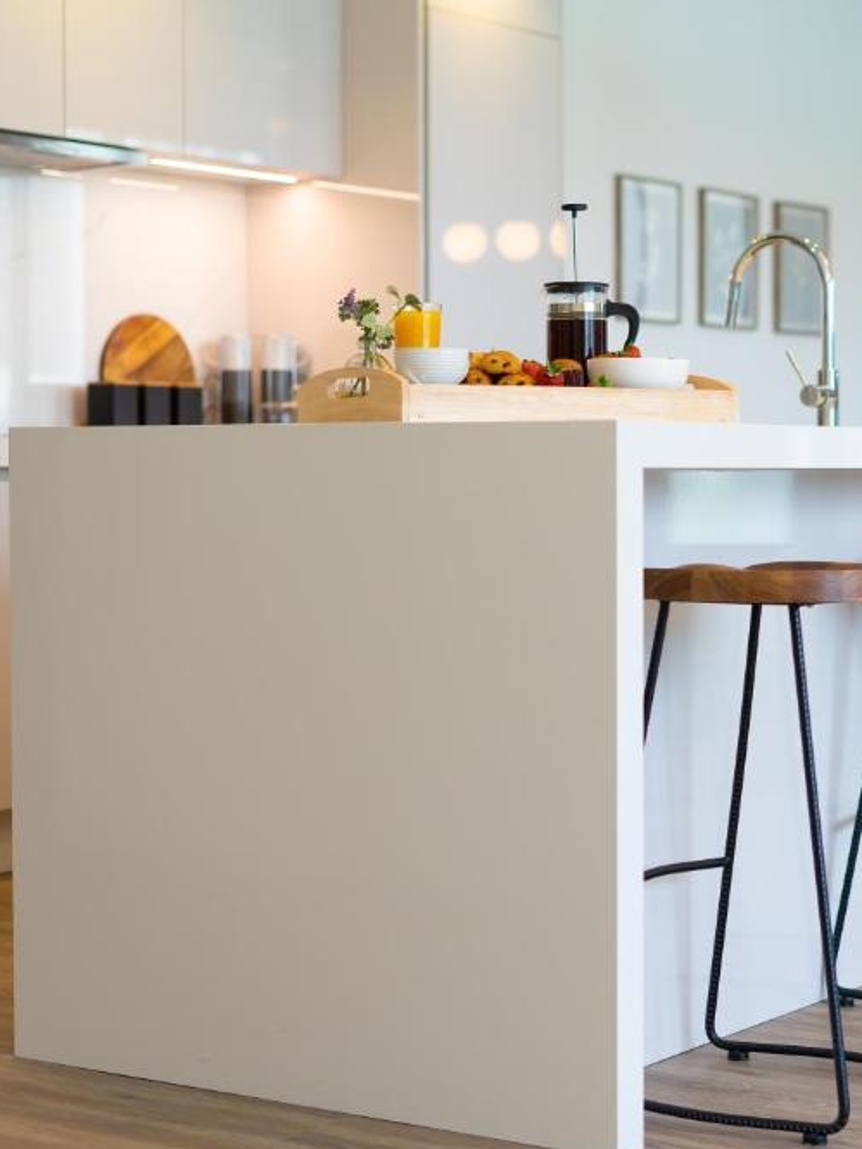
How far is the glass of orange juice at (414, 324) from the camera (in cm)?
312.3
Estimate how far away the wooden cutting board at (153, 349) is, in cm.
579.3
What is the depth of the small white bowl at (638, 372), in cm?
321.9
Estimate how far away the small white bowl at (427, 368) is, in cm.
305.9
